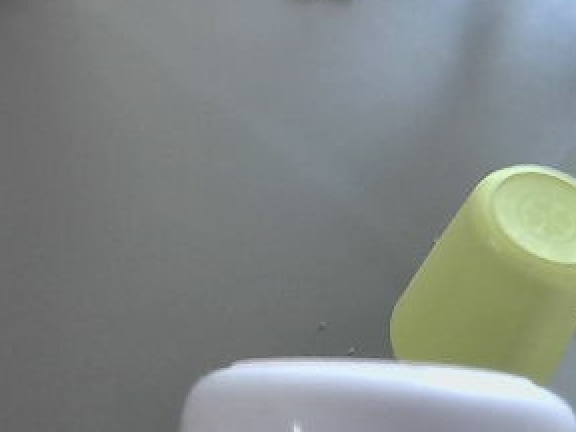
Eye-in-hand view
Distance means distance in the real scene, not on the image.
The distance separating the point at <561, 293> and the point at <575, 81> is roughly 17.0 in.
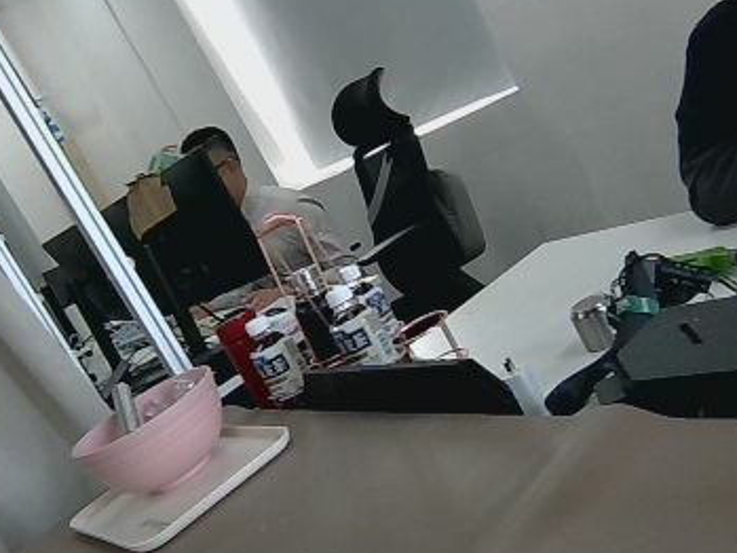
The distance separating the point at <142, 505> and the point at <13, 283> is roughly 33.7 in.
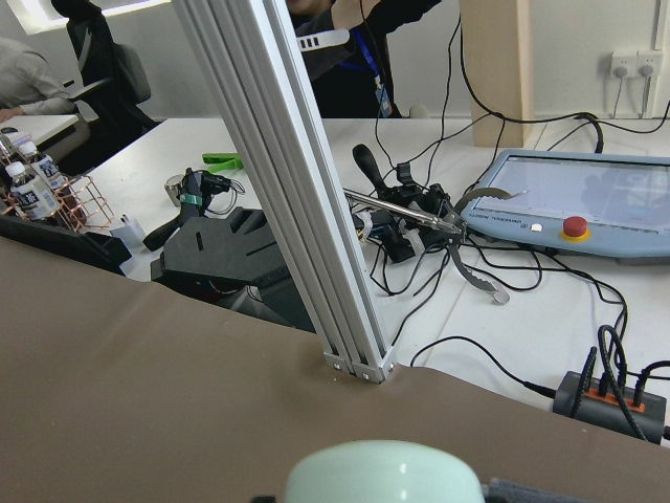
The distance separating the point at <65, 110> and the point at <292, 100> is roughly 101.4 in.
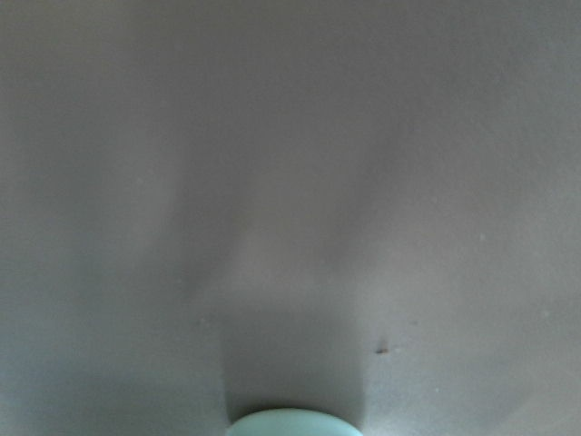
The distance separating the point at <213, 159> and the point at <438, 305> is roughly 2.8 in.
